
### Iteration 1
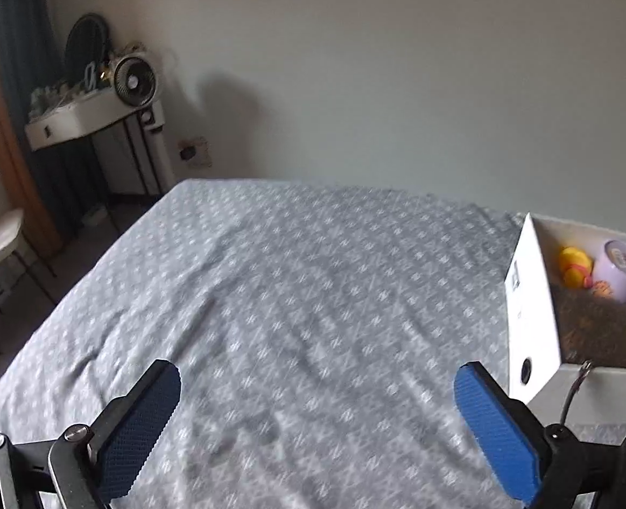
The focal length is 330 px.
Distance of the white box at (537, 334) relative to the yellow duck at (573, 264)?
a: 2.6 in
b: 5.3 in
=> b
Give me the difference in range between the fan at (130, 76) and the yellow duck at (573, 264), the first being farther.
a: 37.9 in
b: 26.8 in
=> b
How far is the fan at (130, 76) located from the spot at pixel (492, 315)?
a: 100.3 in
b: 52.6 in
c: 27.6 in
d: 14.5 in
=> b

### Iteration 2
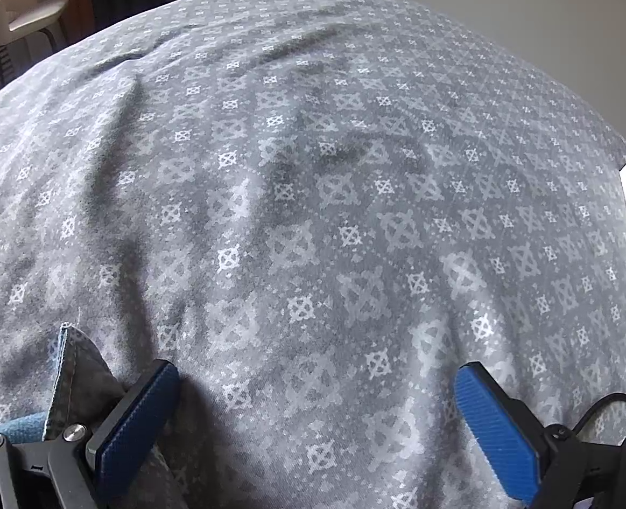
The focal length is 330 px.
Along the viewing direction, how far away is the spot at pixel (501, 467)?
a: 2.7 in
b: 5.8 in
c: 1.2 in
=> a
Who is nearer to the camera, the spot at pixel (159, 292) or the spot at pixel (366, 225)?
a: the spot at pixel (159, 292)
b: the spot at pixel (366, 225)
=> a
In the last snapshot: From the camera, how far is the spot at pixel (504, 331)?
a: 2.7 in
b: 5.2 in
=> b
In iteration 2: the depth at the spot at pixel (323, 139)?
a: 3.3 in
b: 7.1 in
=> b
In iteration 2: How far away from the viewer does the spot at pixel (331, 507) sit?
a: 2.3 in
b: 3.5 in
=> b
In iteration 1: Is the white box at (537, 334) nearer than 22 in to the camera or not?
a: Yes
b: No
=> a
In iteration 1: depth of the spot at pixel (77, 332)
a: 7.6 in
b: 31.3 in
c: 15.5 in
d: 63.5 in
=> c
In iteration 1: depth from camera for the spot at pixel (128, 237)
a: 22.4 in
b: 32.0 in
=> a
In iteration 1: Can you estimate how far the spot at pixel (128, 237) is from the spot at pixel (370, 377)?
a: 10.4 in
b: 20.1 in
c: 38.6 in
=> b
